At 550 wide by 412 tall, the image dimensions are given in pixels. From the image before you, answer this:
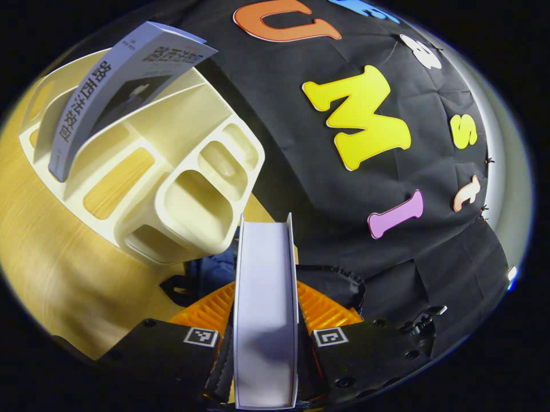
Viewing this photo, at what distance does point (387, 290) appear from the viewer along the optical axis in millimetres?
681

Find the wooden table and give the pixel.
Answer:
(42,252)

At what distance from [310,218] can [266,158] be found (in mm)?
316

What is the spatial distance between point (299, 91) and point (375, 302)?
1052 mm

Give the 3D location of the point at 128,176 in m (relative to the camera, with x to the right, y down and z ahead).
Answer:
(-0.243, -0.058, 0.226)

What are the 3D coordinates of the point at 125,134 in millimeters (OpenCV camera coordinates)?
(-268, -150, 219)

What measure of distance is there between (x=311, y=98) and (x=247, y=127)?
29.1 centimetres

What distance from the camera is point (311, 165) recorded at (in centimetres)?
55.5

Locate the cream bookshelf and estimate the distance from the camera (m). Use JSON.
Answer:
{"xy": [150, 154], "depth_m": 0.277}

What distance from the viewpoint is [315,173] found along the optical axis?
56.9cm

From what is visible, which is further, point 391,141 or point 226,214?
point 391,141

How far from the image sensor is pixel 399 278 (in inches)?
26.44

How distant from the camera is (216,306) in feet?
0.310

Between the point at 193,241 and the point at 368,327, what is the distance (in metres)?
0.163

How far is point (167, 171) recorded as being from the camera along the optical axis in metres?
0.301

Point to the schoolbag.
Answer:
(334, 280)

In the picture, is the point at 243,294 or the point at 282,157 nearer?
the point at 243,294

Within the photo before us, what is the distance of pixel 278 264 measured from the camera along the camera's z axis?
12.4cm

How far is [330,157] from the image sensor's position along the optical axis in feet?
1.764

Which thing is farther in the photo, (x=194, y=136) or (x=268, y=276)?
(x=194, y=136)
